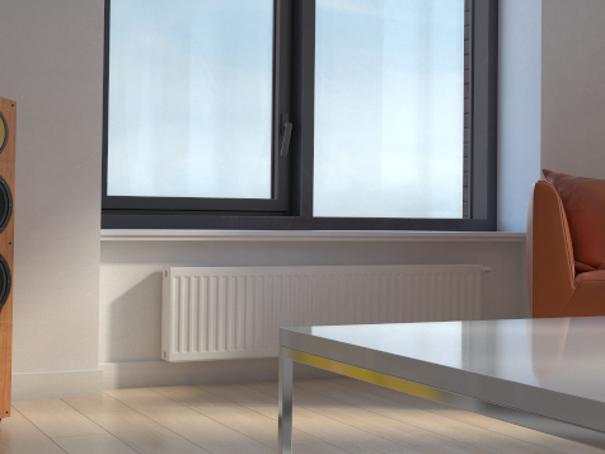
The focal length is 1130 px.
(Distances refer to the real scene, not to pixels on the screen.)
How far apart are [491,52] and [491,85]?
6.1 inches

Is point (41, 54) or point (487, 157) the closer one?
point (41, 54)

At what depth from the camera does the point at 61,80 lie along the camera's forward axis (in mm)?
4079

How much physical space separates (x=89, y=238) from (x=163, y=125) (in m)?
0.78

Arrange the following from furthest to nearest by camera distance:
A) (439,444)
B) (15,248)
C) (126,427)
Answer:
(15,248), (126,427), (439,444)

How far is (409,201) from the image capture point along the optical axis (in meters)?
5.20

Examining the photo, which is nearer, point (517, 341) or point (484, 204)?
point (517, 341)

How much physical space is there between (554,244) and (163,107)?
5.80 feet

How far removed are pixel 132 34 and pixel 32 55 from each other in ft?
2.30

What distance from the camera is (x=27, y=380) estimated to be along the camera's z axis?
4.03 m

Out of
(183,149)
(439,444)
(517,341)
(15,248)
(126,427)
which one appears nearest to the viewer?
(517,341)

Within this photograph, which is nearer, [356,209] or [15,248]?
[15,248]

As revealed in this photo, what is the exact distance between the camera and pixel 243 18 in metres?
4.86

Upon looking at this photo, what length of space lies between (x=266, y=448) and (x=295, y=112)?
2024 mm

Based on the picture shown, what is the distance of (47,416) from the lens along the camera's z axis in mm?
3711

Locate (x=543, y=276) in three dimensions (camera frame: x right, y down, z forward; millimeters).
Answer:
(836, 172, 3886)

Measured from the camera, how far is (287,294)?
4492 millimetres

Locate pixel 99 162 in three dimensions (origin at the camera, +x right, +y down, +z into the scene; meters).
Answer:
(-0.74, -0.24, 4.14)

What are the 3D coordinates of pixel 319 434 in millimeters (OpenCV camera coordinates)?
(53, 623, 3418)

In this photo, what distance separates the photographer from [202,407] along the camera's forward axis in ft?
12.8

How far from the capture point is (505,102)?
17.0 feet

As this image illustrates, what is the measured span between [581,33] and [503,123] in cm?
54

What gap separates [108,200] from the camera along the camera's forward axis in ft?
15.0
